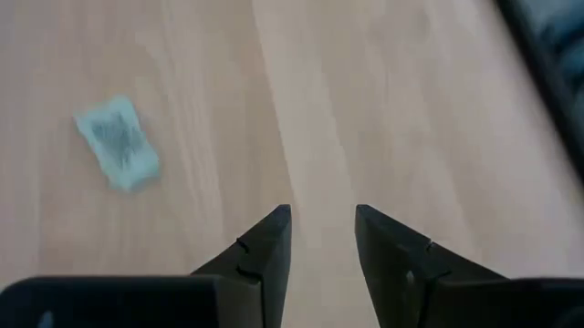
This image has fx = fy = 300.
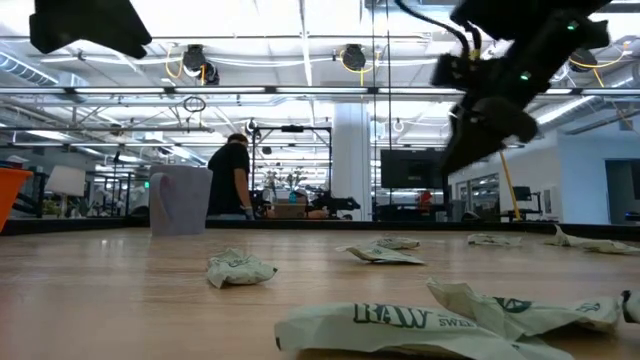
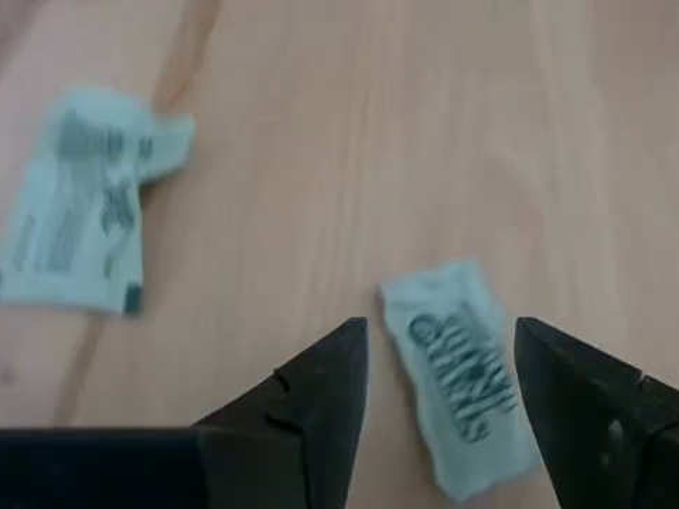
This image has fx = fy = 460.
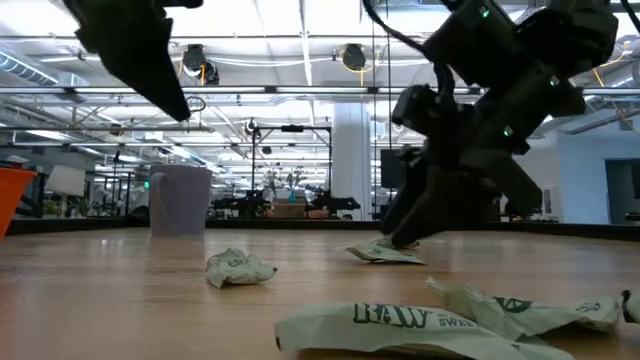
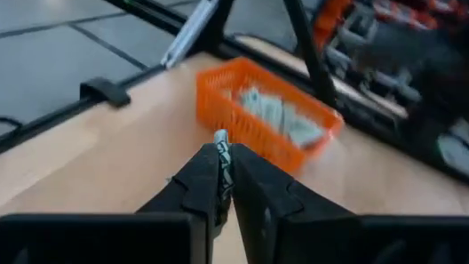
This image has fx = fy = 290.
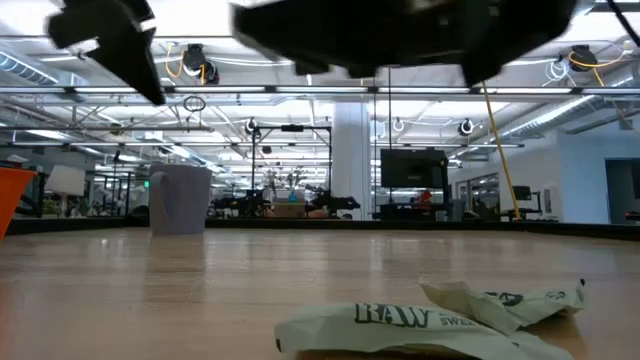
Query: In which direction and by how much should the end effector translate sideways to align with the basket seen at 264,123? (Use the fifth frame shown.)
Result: Right by 5.9 cm
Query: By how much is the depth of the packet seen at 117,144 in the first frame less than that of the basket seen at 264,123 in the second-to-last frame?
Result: 11.6 cm
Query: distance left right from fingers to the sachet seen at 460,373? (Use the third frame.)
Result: Right by 0.6 cm
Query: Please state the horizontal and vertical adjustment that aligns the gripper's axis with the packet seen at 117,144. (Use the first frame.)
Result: Left by 11.4 cm and up by 0.7 cm
